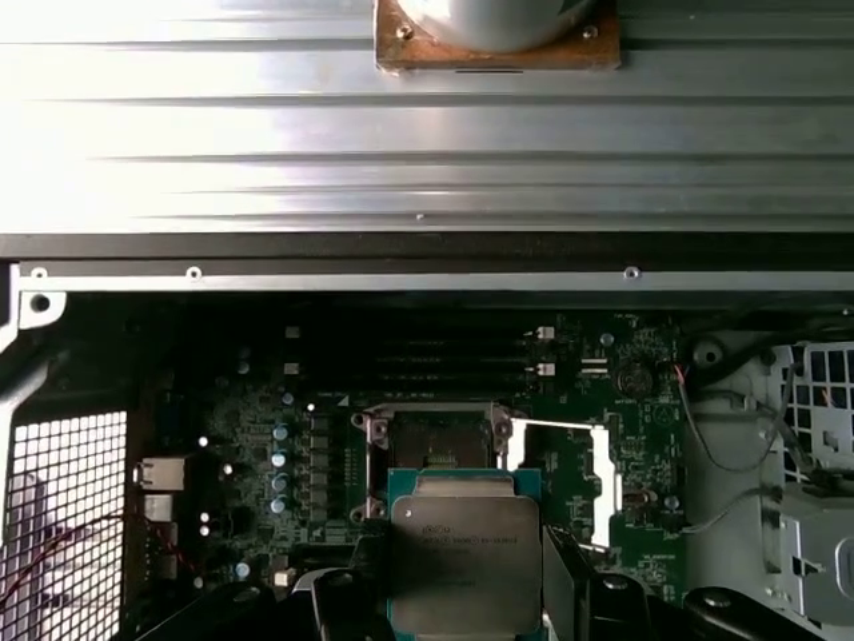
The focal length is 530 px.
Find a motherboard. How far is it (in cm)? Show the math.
Location: (295, 407)
Edge pixels: (158, 441), (682, 458)
Size in the image = sqrt((682 - 158)^2 + (458 - 441)^2) = 524 px
True size ≈ 30.3 cm
Depth = focal length * true size / size in the image = 530 * 30.3 / 524 = 30.6 cm
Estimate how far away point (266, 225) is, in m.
0.341
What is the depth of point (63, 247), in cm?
16.7
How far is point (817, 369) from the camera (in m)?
0.284
